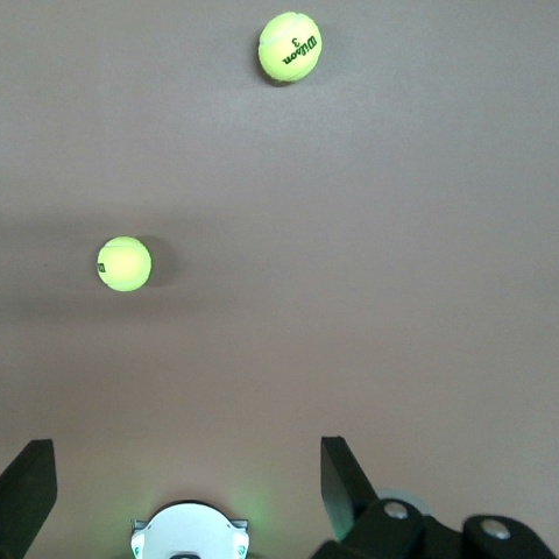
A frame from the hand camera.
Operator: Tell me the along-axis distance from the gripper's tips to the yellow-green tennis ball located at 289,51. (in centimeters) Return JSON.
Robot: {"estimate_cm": 34.2}
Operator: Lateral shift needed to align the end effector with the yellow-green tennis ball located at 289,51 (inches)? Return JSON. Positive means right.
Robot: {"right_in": 3.5}
